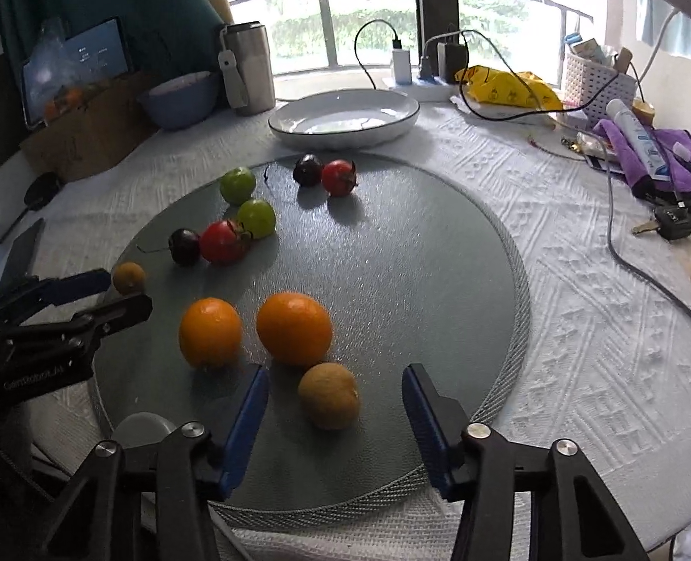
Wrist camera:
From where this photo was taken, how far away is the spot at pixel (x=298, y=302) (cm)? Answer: 13.6 cm
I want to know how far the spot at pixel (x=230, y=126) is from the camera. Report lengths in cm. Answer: 42.2 cm
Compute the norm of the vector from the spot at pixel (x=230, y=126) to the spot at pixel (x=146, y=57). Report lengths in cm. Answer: 33.7 cm
